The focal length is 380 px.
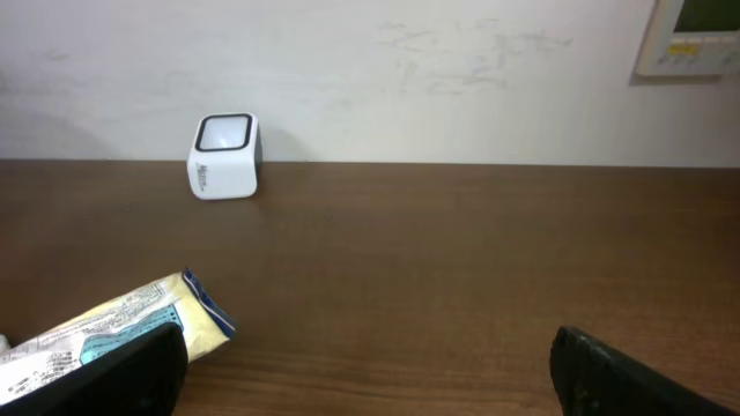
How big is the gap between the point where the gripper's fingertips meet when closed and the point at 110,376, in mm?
54

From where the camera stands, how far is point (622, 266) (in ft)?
1.261

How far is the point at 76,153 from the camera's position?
0.668 m

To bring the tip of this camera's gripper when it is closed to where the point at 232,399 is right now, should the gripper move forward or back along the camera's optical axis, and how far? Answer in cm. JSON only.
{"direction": "forward", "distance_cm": 16.9}

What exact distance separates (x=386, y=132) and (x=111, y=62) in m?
0.445

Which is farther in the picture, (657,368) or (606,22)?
(606,22)

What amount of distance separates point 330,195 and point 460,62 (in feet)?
0.881

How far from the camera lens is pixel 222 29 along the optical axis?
21.39 inches

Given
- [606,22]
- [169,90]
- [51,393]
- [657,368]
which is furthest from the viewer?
[169,90]

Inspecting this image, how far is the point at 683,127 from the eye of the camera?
559 millimetres

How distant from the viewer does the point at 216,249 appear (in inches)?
16.70

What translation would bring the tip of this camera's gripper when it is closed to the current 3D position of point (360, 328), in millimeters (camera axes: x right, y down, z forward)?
(-5, 68, 222)

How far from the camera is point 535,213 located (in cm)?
47.9

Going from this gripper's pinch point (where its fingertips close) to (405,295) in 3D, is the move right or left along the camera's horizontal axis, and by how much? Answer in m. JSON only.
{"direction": "right", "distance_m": 0.036}

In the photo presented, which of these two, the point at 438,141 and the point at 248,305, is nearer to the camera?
the point at 248,305

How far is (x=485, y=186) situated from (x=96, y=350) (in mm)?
476

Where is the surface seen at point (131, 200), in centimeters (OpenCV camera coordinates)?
(-33.5, -0.9, 52.9)

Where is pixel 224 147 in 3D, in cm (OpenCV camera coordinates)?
(-19.5, -8.2, 51.6)

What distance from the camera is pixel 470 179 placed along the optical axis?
56.8 centimetres

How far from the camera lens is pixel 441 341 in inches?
11.98

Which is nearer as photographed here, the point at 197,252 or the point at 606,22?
the point at 197,252

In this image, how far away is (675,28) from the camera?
1.594 feet

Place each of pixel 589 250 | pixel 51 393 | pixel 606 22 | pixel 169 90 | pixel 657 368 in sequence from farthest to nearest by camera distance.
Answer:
pixel 169 90 → pixel 606 22 → pixel 589 250 → pixel 657 368 → pixel 51 393

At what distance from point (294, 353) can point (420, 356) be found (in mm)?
100

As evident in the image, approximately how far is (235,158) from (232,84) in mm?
154

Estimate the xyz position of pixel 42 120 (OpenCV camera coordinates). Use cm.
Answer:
(-56.1, -14.9, 64.2)

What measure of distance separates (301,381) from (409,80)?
0.440 metres
